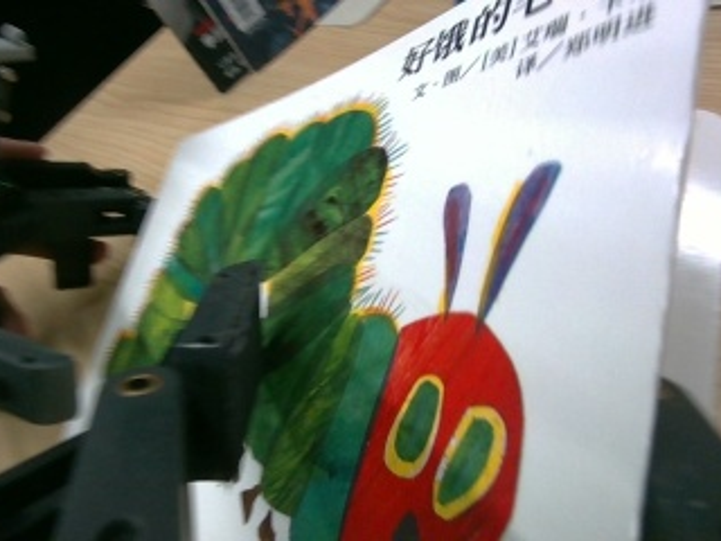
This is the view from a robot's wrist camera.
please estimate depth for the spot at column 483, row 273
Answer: 91 mm
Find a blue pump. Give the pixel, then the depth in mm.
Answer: Can't see any blue pump
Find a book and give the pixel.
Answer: column 472, row 282
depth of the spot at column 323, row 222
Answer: 131 mm
